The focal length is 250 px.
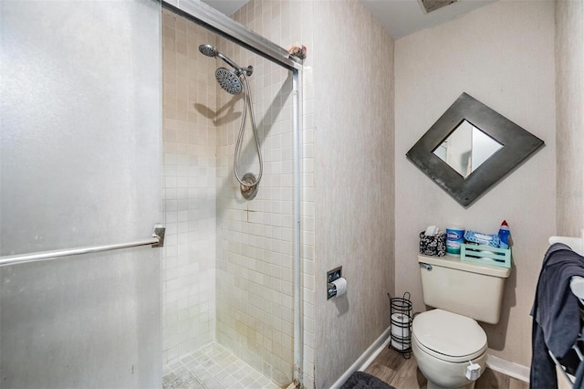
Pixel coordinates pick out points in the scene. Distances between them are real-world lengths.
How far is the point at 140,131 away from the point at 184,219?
1102 mm

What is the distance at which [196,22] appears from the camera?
0.98m

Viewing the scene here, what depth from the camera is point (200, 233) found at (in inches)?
73.3

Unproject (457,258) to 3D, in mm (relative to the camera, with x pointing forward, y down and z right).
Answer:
(1676, 425, 1093)

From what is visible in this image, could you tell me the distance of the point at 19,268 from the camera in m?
0.60

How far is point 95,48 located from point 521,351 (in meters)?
2.58

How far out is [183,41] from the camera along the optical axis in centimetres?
174

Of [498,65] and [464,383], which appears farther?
[498,65]

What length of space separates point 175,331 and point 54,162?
1502mm

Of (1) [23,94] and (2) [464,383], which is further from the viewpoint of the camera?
(2) [464,383]

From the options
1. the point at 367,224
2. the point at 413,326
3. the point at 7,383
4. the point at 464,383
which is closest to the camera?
the point at 7,383

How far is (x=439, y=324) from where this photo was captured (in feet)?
4.83

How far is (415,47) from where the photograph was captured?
6.42ft

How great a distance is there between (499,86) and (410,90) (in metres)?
0.55

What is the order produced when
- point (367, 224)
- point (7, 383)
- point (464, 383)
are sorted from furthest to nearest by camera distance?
point (367, 224), point (464, 383), point (7, 383)

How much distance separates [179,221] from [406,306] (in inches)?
72.2

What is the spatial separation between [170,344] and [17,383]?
1260mm

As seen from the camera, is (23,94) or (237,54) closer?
(23,94)

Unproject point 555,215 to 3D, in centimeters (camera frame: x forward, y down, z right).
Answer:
(148, 12, 154)

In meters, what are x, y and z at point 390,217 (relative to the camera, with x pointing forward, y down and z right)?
(2.02, 0.18, 0.78)

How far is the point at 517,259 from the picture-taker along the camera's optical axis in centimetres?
159

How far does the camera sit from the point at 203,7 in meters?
0.95

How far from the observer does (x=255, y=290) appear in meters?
1.64
